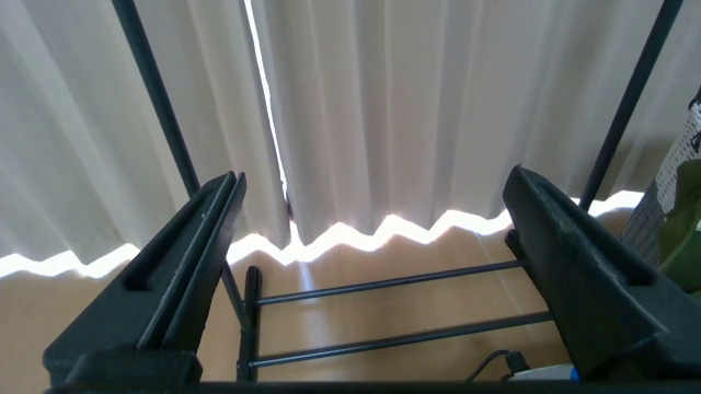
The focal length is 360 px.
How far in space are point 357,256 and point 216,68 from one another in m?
0.61

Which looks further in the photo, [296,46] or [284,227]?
[284,227]

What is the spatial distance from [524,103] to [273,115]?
0.59 metres

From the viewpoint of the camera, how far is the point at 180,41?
2.310 ft

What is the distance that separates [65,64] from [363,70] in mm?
610

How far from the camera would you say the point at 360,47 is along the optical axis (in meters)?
0.73

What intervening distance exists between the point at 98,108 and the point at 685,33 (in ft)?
4.31

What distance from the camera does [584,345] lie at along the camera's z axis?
0.13 meters

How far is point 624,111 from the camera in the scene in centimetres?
58.4

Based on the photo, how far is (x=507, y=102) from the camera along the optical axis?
0.84m

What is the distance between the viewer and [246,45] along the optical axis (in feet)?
2.30

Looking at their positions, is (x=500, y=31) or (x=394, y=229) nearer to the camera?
(x=500, y=31)

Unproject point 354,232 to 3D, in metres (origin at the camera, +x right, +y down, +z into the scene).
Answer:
(0.025, 0.109, 1.063)

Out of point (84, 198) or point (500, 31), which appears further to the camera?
point (84, 198)

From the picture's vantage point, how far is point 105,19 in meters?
0.67

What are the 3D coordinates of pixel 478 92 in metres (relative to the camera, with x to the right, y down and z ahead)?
(0.315, -0.247, 0.839)

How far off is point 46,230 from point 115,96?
51.7cm

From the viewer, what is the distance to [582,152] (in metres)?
0.94

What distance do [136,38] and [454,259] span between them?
876 mm

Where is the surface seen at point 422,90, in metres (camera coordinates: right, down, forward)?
(0.175, -0.243, 0.809)

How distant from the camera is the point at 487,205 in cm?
103.6
